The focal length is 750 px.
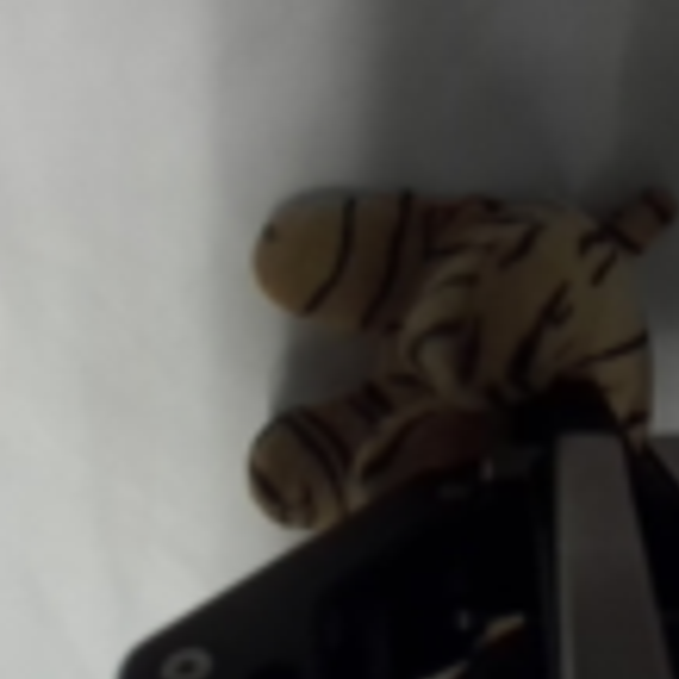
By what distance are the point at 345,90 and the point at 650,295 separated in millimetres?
97

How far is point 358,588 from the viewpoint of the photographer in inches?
3.77

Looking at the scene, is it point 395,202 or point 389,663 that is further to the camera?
point 395,202

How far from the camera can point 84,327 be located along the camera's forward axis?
205mm

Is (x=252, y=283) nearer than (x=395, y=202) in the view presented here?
No

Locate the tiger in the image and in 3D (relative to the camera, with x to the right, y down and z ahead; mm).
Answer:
(451, 345), at (22, 1, 143)

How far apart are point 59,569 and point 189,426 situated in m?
0.06

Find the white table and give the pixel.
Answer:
[3, 239]

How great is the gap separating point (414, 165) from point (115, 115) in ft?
0.25

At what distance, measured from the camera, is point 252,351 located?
20.4 centimetres

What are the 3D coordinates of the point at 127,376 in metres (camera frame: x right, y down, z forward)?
(-0.056, 0.010, 0.208)

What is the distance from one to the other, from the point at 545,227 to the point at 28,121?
129 millimetres

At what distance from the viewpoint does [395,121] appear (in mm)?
188

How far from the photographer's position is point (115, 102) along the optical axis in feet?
0.63

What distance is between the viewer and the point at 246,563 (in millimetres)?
219

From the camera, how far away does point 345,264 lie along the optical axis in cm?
17.6

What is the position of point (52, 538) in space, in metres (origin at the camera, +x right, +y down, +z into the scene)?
(-0.079, 0.055, 0.220)

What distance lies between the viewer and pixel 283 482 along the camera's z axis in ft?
0.59

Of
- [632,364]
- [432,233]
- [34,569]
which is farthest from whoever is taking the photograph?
[34,569]
